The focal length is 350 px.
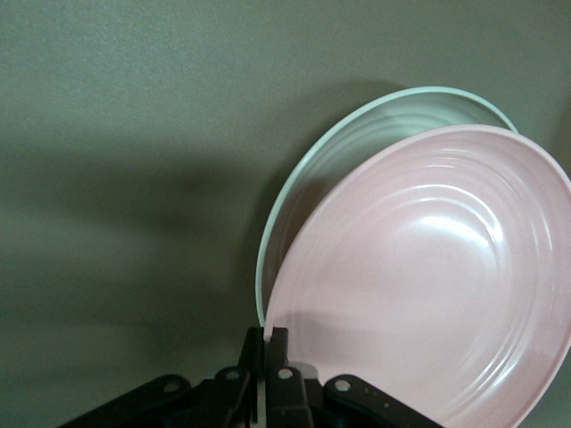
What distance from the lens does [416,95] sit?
0.172m

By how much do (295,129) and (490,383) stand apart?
0.180 m

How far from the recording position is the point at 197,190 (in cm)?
16.9

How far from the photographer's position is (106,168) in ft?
0.498

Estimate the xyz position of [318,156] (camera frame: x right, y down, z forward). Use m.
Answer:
(0.015, -0.029, 0.165)

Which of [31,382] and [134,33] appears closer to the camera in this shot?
[134,33]

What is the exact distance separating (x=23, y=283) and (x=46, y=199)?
0.133 ft

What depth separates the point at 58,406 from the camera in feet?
0.568

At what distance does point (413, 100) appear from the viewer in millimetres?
173

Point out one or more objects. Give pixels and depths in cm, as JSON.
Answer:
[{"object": "pink plate", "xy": [428, 285], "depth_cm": 17.6}]

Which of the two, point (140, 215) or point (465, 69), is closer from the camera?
point (140, 215)

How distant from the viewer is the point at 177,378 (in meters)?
0.114

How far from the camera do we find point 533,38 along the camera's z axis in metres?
0.216

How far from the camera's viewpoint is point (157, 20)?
14.4cm

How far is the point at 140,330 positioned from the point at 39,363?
0.046m

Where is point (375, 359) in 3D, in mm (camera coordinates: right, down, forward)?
(44, 73, 176)

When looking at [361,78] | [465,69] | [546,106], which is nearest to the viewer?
[361,78]

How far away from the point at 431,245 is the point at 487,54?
0.129 metres
